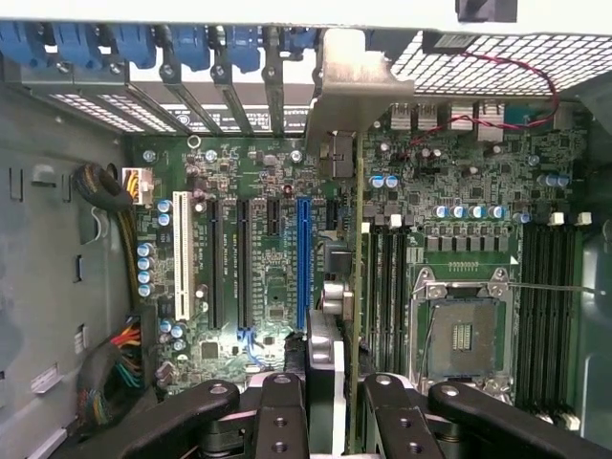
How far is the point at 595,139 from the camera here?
0.858 feet

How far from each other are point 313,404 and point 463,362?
7.85 inches

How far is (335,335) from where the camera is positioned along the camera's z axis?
13.1cm

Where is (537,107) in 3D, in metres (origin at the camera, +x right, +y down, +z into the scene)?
(0.153, -0.083, 0.245)

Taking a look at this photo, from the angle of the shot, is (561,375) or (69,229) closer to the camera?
(69,229)

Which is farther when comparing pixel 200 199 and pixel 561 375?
pixel 561 375

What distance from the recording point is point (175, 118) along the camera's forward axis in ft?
0.691

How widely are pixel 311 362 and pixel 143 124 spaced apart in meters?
0.176

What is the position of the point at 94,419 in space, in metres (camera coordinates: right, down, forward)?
(-0.111, 0.097, 0.196)

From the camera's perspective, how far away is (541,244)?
268 mm

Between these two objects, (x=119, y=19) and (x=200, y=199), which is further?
(x=200, y=199)

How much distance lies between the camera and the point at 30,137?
0.536ft

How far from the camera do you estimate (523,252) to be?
10.74 inches

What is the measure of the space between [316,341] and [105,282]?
0.164 metres

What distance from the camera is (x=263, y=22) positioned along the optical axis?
109 mm

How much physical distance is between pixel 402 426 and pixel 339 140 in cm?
9.0

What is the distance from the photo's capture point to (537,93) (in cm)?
22.4

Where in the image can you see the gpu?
(356, 286)
